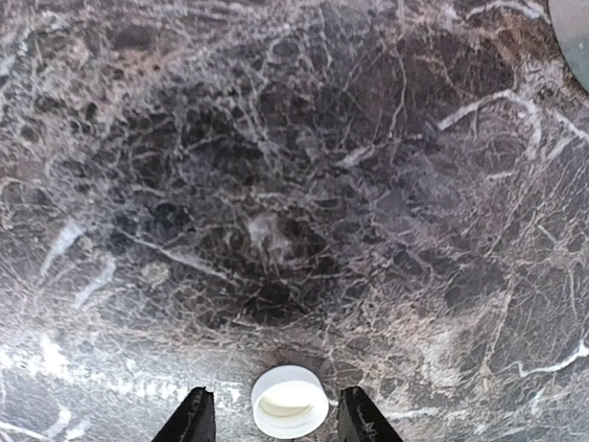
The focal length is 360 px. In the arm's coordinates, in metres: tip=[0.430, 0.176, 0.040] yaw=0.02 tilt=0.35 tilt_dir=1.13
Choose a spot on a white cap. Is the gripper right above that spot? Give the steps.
White cap: at (290, 403)
Where the gripper would land: (265, 363)
Offset right in the image ≈ 0.009 m
Offset up in the image ≈ -0.017 m
Image right, in the arm's axes = (cos(yaw), sin(yaw)) = (cos(0.02), sin(0.02)) = (1.000, 0.020)
Image up, in the arm's axes = (-sin(yaw), cos(yaw)) = (-0.020, 1.000)
Move = offset right × image right + offset up × image up = 0.009 × (1.000, 0.020) + (-0.017) × (-0.020, 1.000) = (0.009, -0.017) m
New position = tip + move = (0.430, 0.176) + (0.009, -0.017) = (0.439, 0.159) m
Distance to move = √(0.009² + (-0.017)²) = 0.019 m
Lined up (within 0.02 m)? 0.019 < 0.02, so yes
